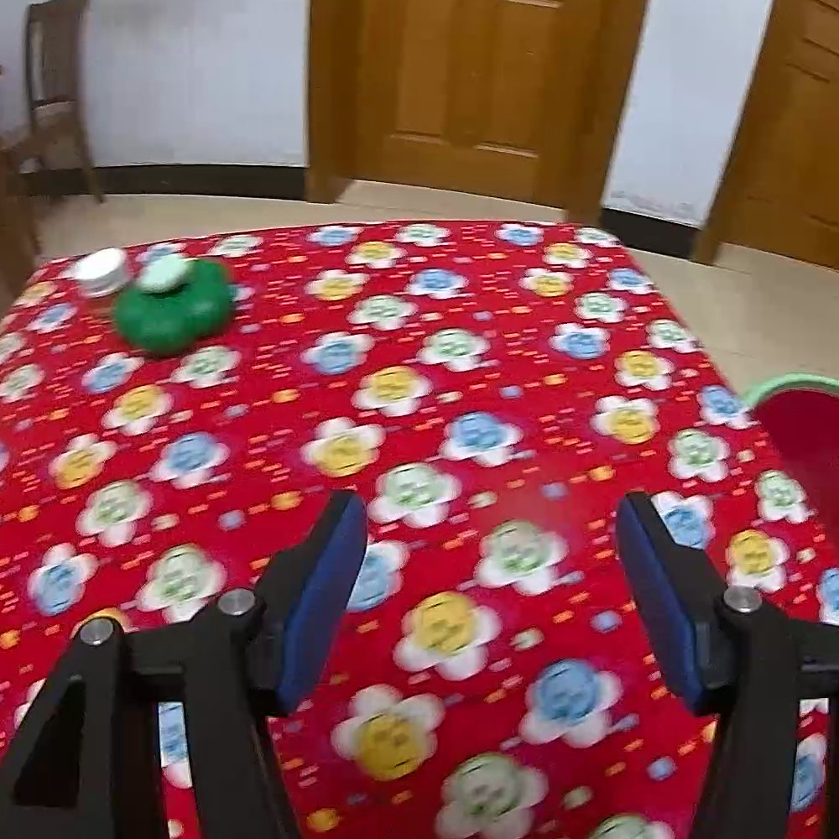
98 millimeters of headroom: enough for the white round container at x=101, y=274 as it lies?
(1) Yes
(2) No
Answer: (1) Yes
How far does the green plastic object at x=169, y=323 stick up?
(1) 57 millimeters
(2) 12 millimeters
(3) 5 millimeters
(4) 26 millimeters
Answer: (4) 26 millimeters
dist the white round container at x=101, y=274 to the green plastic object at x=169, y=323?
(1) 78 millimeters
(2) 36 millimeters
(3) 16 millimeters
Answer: (1) 78 millimeters
